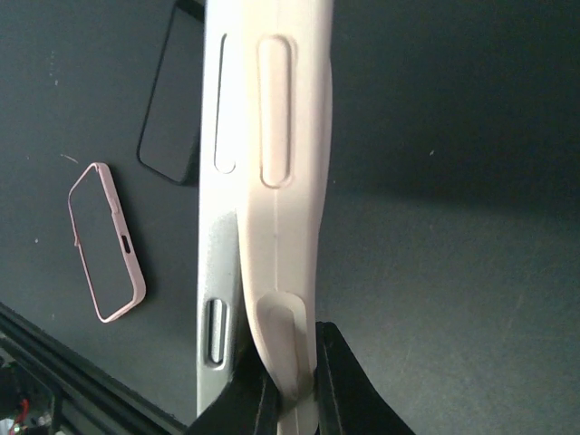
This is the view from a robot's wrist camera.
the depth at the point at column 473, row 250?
about 17.8 cm
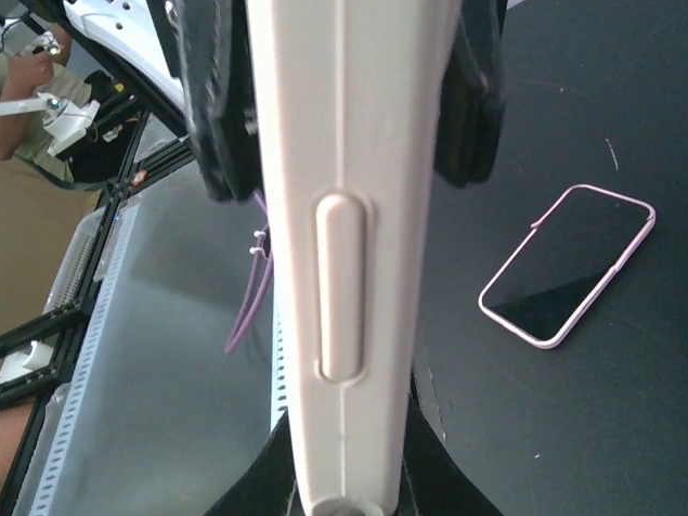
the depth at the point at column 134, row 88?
about 68.6 cm
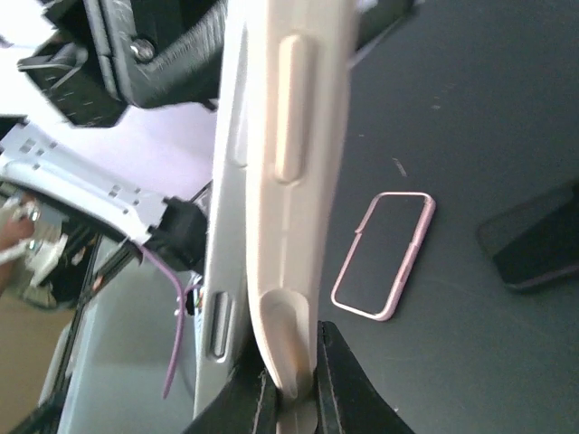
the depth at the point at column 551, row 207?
about 30.1 cm
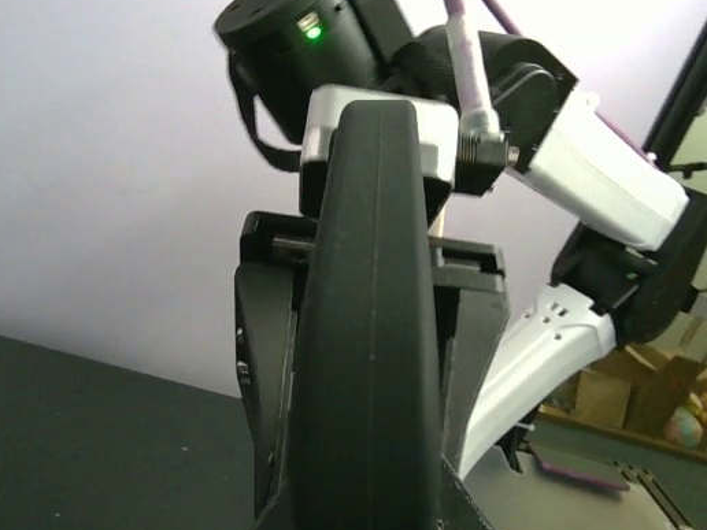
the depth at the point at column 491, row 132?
about 15.8 cm
